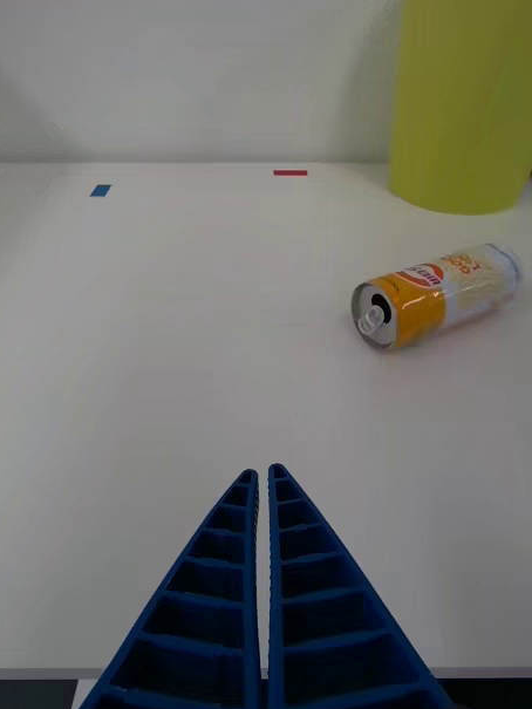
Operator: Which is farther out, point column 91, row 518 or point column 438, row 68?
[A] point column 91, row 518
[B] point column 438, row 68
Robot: [B] point column 438, row 68
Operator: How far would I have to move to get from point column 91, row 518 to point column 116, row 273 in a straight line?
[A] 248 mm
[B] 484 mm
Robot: [A] 248 mm
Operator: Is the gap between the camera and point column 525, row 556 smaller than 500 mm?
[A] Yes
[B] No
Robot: [A] Yes
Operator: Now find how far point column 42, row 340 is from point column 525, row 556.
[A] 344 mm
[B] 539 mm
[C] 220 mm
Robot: [A] 344 mm
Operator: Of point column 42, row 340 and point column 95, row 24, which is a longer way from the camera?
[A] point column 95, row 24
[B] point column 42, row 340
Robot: [A] point column 95, row 24
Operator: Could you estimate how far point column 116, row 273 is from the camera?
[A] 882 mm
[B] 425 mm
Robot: [B] 425 mm
